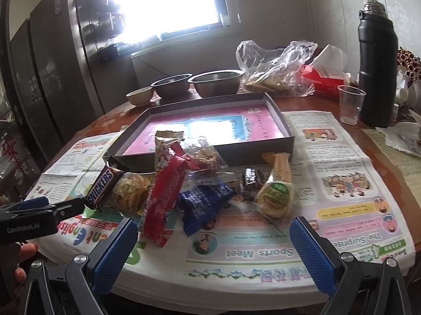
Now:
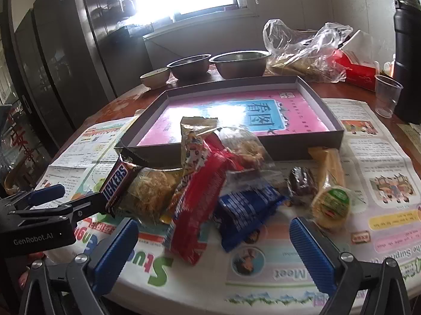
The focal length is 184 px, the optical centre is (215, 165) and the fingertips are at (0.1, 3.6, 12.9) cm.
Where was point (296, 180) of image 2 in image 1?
[245, 178]
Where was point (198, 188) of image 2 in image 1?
[162, 183]
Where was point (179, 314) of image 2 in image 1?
[148, 288]
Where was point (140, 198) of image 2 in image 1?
[122, 195]
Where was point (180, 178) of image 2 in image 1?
[153, 179]
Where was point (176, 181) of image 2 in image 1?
[151, 182]
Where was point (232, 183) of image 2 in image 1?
[192, 181]
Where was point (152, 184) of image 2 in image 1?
[132, 184]
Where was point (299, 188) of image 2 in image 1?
[247, 184]
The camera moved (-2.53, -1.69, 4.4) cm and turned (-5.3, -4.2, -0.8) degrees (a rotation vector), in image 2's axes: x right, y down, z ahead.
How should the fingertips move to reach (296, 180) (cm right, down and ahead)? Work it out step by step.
Match in image 1: (245, 178)
Lens distortion: too large to triangulate
Depth by eye ≈ 15.6 cm
Right of the camera ≈ 7.5 cm
Down from the camera ≈ 1.4 cm
Offset = (right, down, depth) − fingertips = (7.5, 1.4, 15.6) − (0.1, 3.6, 12.9) = (7.4, -2.2, 2.7) cm
Between the fingers? no
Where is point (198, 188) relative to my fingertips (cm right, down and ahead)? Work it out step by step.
Match in image 1: (162, 183)
Lens distortion: small
Without the rotation = (162, 183) rotated by (5.3, 4.2, 0.8) degrees = (176, 165)
Parallax in y = 165 − 188 = -23 px
Pixels from centre = 165 − 165 = 0 px
Depth = (focal length × move down − pixels from centre × move ahead) ÷ parallax = (184 × (-1.69) − 0 × 4.4) ÷ (-23) = (-310.96 − 0) ÷ (-23) = -310.96 ÷ (-23) = 13.5 cm
Right of the camera = (x − centre x) × depth ÷ focal length = (198 − 215) × 13.5 ÷ 184 = -1.2 cm
Down from the camera = (y − centre y) × depth ÷ focal length = (188 − 165) × 13.5 ÷ 184 = 1.7 cm
Offset = (right, down, depth) − fingertips = (-1.2, 1.7, 13.5) − (0.1, 3.6, 12.9) = (-1.3, -1.9, 0.6) cm
Between the fingers? maybe
